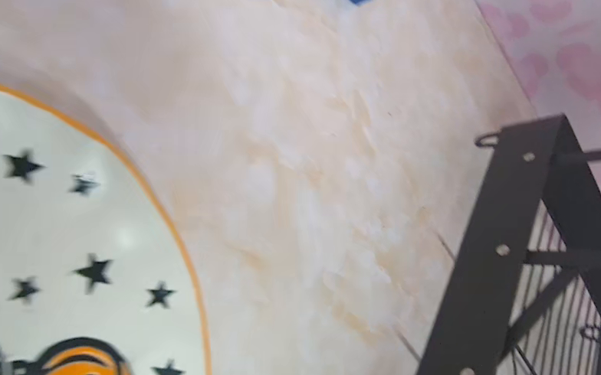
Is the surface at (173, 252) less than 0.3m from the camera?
Yep.
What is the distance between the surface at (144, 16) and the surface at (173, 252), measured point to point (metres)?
0.116
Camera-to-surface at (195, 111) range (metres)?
0.277
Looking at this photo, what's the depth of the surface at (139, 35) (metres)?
0.258
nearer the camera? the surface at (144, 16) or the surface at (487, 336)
surface at (144, 16)
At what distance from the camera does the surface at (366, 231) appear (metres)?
0.370
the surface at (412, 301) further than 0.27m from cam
Yep.
